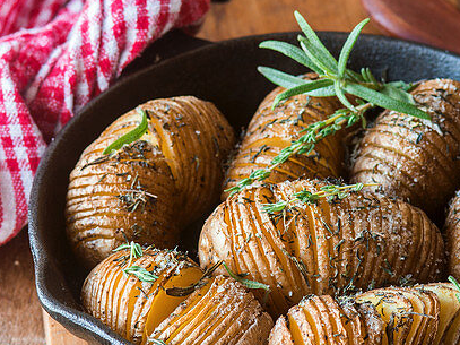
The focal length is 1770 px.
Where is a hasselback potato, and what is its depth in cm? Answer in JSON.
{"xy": [318, 240], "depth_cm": 73.3}
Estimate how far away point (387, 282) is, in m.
0.737
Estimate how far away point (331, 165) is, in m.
0.783
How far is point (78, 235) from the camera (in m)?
0.771
